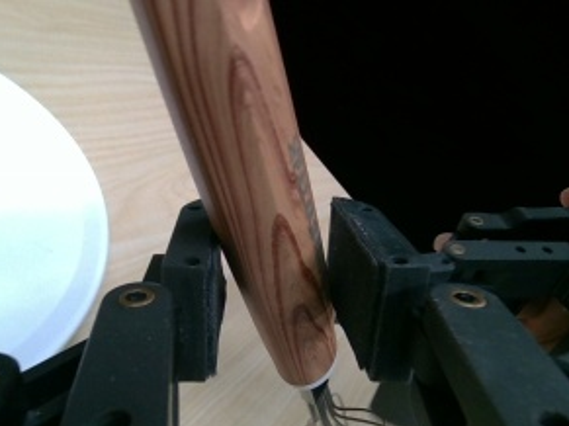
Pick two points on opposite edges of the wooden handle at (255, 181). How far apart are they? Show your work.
True size ≈ 2.1 cm
Edges: (202, 200), (304, 165)
Apparent size = sqrt((304 - 202)^2 + (200 - 165)^2) = 108 px
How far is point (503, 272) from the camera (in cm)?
15.2
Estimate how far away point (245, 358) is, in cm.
24.1
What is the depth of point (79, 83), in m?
0.29
